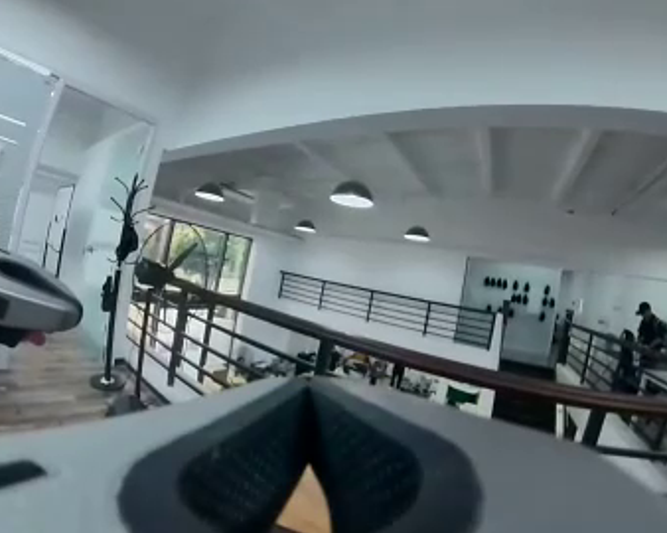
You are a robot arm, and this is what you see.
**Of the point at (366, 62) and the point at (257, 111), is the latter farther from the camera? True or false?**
True

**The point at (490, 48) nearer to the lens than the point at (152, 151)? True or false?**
True

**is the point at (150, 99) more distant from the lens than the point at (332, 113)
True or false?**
True

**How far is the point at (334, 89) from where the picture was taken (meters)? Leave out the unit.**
1.70

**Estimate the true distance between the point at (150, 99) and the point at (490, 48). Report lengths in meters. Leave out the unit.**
2.97

